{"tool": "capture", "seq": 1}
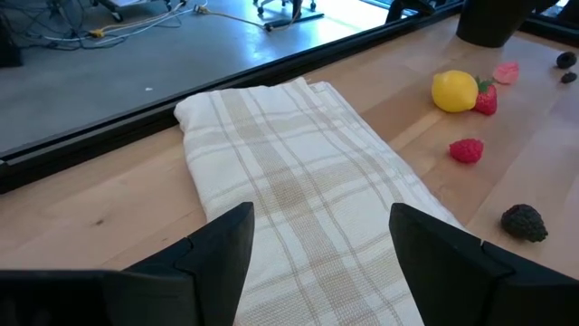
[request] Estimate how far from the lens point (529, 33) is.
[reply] 55.4 centimeters
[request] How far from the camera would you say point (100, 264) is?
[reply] 18.5 centimeters
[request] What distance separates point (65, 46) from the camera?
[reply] 217.8 centimeters
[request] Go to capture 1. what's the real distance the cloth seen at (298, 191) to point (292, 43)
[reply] 244.0 centimeters
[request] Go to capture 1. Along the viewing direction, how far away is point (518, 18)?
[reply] 46.1 centimeters
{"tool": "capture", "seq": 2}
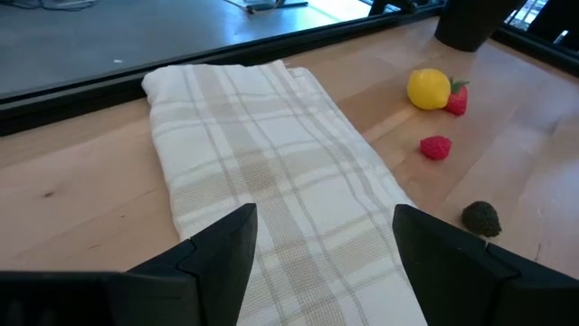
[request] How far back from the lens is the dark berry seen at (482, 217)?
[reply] 22.8 centimeters
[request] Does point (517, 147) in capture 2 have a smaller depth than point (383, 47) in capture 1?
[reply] yes
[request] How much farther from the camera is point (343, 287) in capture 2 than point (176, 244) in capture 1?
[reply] 9.6 centimeters
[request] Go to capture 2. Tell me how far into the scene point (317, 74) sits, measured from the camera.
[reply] 36.2 centimeters
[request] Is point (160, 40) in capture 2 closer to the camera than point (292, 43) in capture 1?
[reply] yes
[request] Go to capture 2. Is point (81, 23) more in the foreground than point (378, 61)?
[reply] no
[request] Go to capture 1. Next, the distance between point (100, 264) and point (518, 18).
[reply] 63.1 centimeters
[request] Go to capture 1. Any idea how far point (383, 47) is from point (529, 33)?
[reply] 32.9 centimeters
